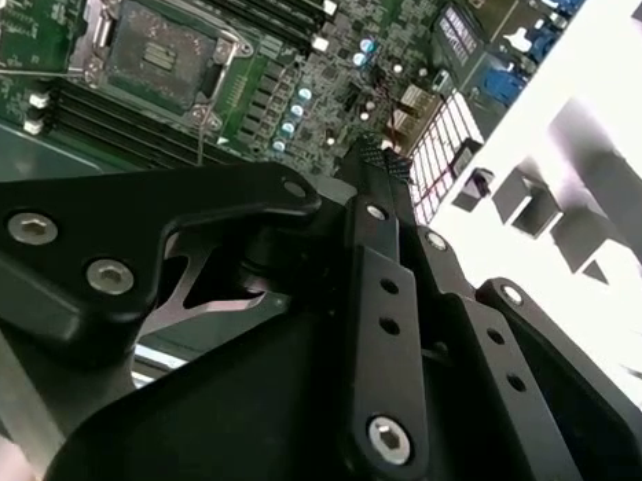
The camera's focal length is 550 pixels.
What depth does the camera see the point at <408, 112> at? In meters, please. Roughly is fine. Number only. 0.34
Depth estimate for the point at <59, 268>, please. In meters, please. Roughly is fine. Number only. 0.07
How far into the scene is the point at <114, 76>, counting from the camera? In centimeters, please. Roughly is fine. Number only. 34
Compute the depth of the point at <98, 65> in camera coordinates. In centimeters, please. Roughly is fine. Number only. 34
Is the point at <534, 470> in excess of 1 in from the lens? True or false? True.
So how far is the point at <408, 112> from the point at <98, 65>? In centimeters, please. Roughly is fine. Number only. 20
